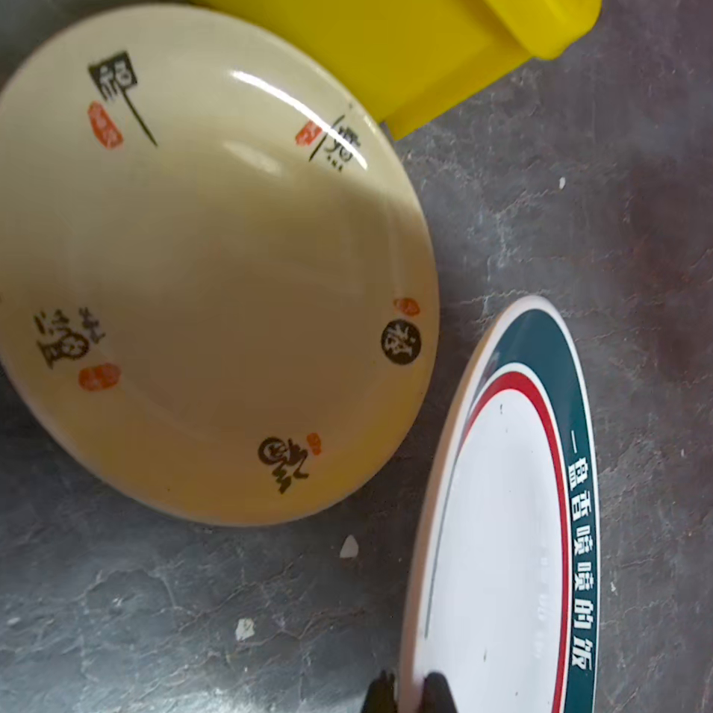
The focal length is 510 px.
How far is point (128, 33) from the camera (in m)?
0.143
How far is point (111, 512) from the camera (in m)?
0.152
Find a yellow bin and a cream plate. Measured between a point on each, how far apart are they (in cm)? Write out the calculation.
Yellow bin: at (419, 39), depth ≈ 15.9 cm
Cream plate: at (200, 247), depth ≈ 16.8 cm
Offset across the image ≈ 9.4 cm
Depth offset = 16.8 − 15.9 = 0.9 cm
Distance = √(offset across the image² + depth offset²) = √(9.4² + 0.9²) = 9.4 cm
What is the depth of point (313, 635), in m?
0.195
